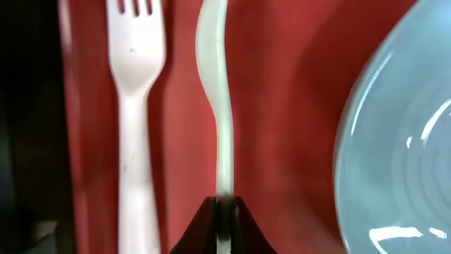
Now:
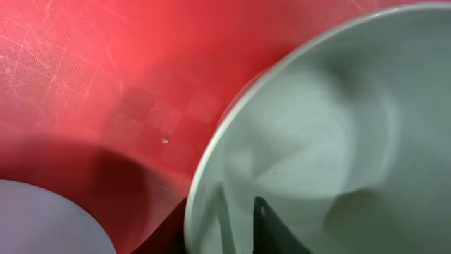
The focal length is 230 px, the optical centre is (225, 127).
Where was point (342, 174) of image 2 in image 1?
out of view
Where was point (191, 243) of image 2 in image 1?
on the gripper
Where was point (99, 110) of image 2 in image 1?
out of view
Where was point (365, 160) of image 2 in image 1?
out of view
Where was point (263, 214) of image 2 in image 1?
on the gripper
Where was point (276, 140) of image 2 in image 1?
out of view
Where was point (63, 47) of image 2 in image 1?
out of view
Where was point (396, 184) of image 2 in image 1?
out of view
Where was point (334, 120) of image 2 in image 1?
out of view
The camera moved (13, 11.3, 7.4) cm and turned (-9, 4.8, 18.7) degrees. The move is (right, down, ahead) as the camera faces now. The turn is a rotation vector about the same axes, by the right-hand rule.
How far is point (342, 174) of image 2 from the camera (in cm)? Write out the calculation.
Same point in image 1: out of view, so can't triangulate
Estimated depth ≈ 11.8 cm
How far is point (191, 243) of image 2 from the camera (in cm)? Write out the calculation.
Same point in image 1: it moves with the camera, so can't triangulate
Estimated depth ≈ 7.1 cm
